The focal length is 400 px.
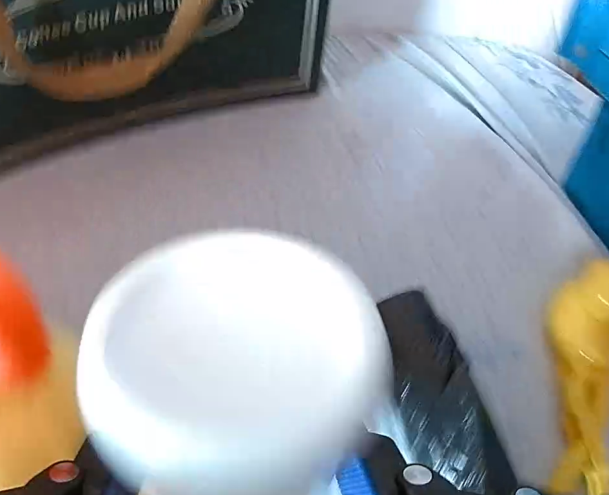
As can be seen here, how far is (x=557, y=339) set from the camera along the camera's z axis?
172 millimetres

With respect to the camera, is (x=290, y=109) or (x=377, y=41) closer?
(x=290, y=109)

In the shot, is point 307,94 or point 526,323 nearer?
point 526,323

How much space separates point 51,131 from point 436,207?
228 mm

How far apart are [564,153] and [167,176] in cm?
31.0

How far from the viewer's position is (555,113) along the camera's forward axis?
0.33m

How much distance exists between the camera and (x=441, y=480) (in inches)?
2.92

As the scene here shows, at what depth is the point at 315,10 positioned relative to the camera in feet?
0.73

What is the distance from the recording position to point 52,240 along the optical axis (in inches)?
6.78

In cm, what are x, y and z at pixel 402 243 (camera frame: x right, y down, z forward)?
(4.9, -0.3, 19.6)

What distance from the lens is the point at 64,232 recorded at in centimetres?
17.6

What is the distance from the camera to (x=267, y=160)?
0.22 metres

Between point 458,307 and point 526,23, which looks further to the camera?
point 526,23

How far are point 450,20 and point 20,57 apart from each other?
46.5 centimetres

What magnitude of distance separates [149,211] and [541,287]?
213 millimetres

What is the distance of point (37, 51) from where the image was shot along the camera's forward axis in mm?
154

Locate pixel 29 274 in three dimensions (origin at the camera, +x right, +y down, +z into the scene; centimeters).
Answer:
(-13.1, 1.0, 15.8)
